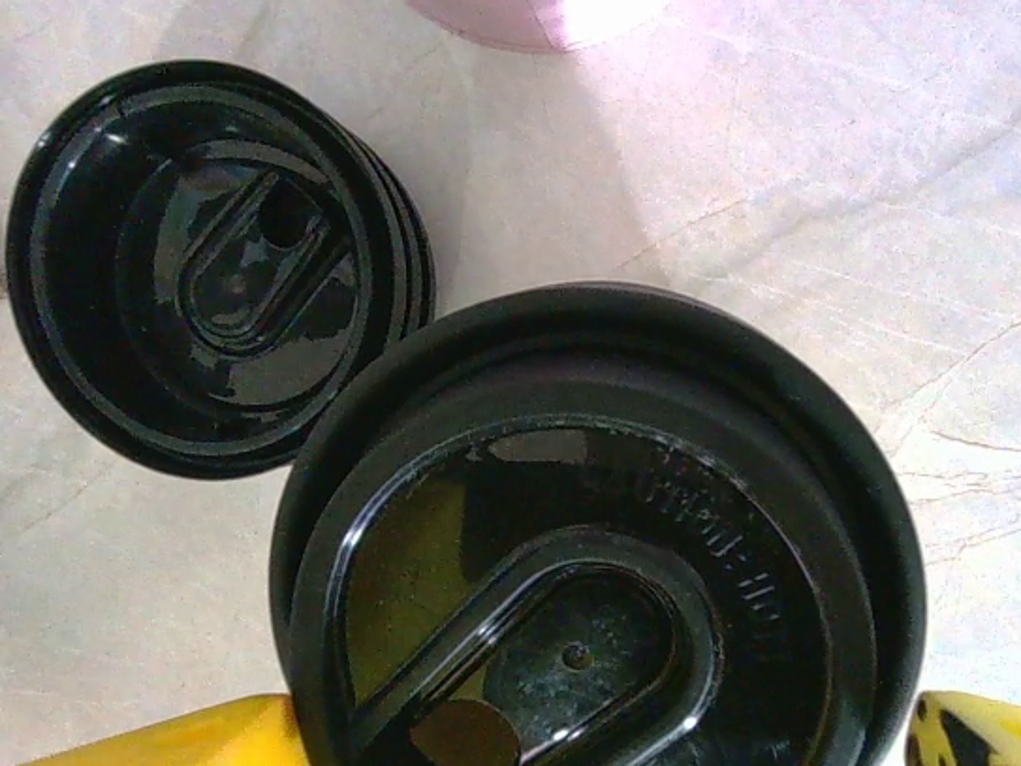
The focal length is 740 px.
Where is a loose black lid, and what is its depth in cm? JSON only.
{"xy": [207, 264], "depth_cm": 17.9}
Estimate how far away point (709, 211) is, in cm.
19.1
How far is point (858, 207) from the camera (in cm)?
18.7
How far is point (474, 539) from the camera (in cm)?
9.0
